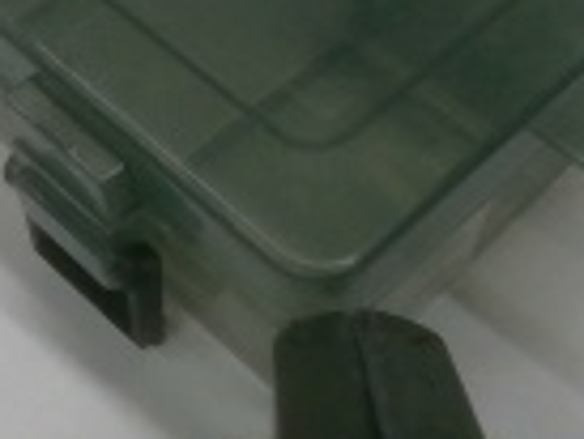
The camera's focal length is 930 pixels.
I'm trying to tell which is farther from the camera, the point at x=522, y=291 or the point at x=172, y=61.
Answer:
the point at x=522, y=291
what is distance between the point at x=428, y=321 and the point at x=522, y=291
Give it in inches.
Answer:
0.7 inches
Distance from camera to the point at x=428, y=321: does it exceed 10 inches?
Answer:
no
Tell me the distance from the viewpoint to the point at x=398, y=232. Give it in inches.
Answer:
4.3 inches
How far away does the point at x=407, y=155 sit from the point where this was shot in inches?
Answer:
4.5 inches
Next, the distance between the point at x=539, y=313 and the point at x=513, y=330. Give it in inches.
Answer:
0.2 inches
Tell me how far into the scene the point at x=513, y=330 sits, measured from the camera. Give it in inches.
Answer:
6.0 inches
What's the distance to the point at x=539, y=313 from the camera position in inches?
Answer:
6.1 inches
